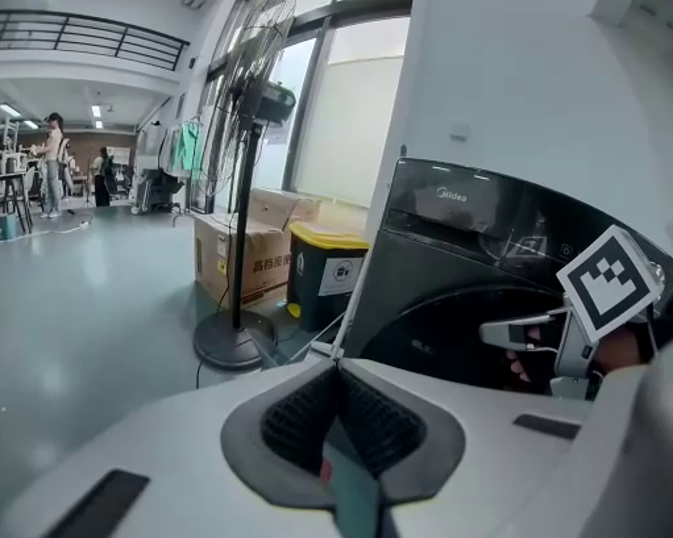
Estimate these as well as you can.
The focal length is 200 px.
Tell me which of the machine at (x=468, y=255) and the spot at (x=340, y=249) sits nearer to the lens. machine at (x=468, y=255)
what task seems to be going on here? Someone seems to be using hand-held grippers at a dark Midea front-loading appliance, though the exact step isn't clear.
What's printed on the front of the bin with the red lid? The bin's lid is yellow, not red, and there's a white label with a dark round symbol on its front.
What is the distance between the camera and the spot at (x=315, y=78)? Use cm. Digits only. 140.8
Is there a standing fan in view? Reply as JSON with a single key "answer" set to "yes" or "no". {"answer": "yes"}
what depth is the spot at (x=453, y=201) at
Use cm. Digits only. 27.1
